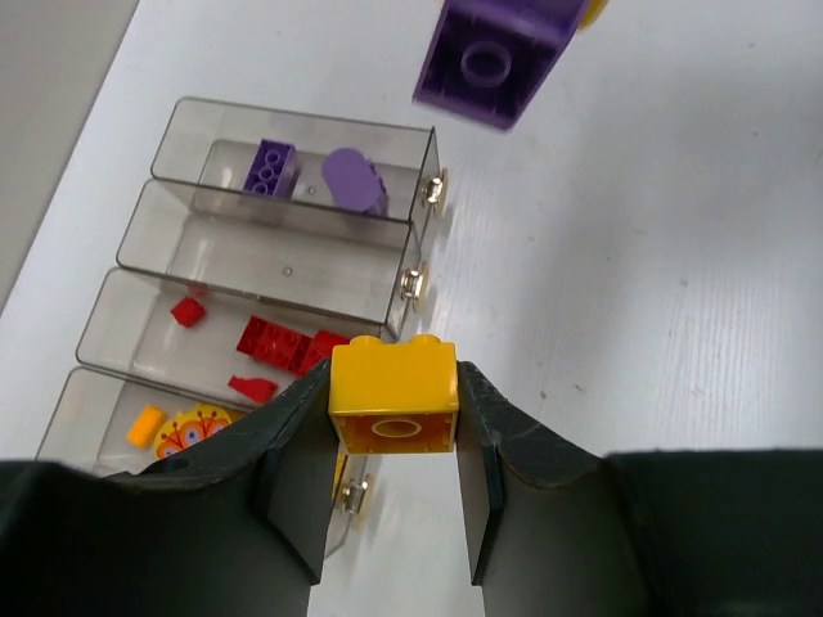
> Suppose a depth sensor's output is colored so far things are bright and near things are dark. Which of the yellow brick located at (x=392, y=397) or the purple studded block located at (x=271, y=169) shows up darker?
The yellow brick
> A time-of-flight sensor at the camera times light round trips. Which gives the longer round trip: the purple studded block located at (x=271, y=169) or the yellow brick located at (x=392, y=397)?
The purple studded block
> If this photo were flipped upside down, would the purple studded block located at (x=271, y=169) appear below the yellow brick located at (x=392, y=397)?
Yes
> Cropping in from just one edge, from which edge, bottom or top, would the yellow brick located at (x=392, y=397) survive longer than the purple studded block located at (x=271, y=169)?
Top
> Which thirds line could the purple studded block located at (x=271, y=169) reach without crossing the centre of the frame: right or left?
Left
